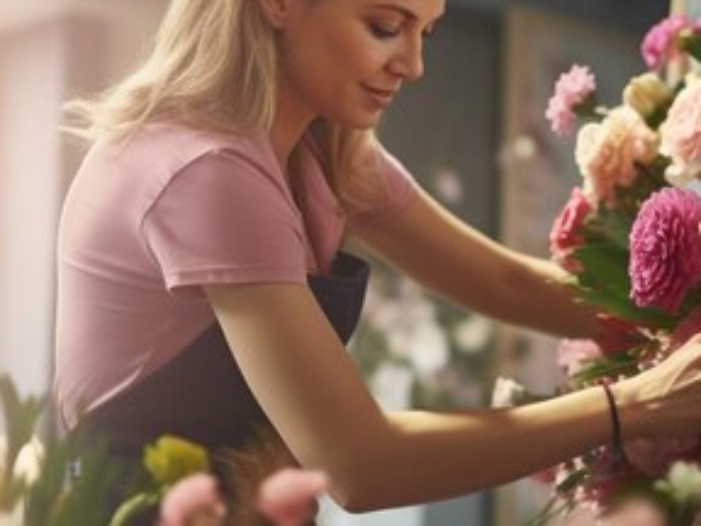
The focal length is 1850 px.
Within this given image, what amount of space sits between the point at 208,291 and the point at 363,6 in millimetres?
227

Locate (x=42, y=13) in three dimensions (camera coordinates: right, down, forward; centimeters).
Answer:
(-64, -52, 395)

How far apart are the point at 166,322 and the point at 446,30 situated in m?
3.22

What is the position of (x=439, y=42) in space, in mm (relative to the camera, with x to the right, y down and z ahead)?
(211, -525, 4410)

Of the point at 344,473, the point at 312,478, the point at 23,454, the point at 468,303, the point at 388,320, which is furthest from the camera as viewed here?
the point at 388,320

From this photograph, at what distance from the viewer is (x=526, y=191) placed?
4.41 metres

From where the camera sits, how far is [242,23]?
1.28 meters

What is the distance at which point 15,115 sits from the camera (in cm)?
405

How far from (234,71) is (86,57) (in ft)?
8.85

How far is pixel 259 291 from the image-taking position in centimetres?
118

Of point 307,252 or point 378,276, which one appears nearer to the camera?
point 307,252

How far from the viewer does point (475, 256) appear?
162 cm

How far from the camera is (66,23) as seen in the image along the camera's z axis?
3.93 metres

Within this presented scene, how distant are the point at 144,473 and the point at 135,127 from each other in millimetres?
330

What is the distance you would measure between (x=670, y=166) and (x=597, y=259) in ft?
0.27

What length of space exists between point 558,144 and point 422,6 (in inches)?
127

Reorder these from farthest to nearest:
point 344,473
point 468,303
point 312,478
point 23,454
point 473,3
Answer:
point 473,3, point 468,303, point 344,473, point 23,454, point 312,478

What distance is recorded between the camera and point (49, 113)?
3966 mm

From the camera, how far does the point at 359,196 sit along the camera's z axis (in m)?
1.51

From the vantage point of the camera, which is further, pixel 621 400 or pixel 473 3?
pixel 473 3

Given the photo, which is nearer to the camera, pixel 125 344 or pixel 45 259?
pixel 125 344

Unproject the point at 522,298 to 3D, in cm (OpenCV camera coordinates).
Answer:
(15, 3, 161)

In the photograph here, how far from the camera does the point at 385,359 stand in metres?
3.54
